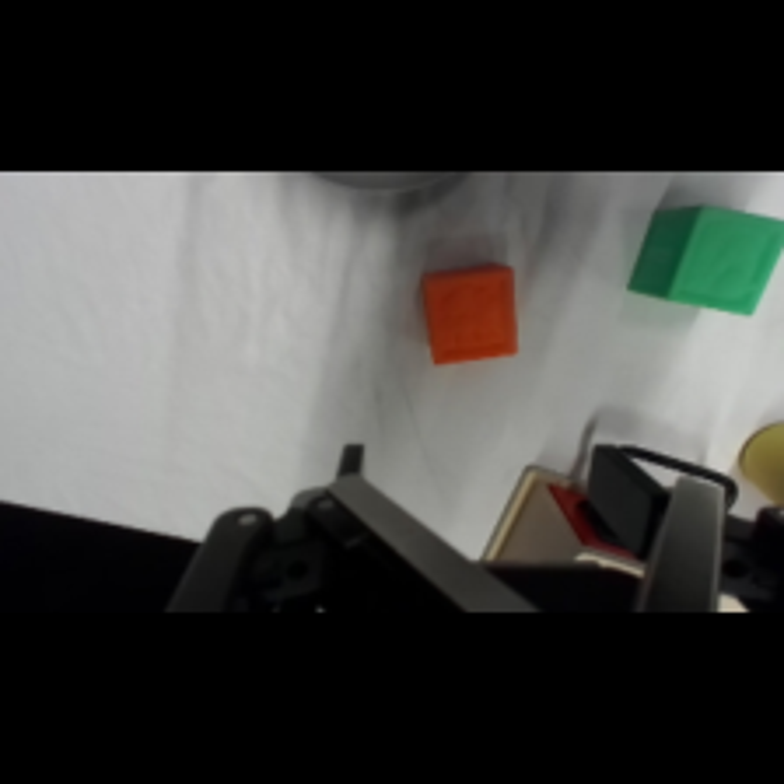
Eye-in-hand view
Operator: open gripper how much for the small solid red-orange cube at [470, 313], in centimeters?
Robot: It's about 5.3 centimeters across.
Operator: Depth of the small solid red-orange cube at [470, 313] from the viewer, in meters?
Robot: About 0.271 meters from the camera.
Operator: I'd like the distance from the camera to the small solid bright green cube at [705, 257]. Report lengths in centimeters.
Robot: Estimated at 25.4 centimeters.
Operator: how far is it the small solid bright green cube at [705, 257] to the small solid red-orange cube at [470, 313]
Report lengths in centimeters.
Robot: About 14.2 centimeters, straight-line.
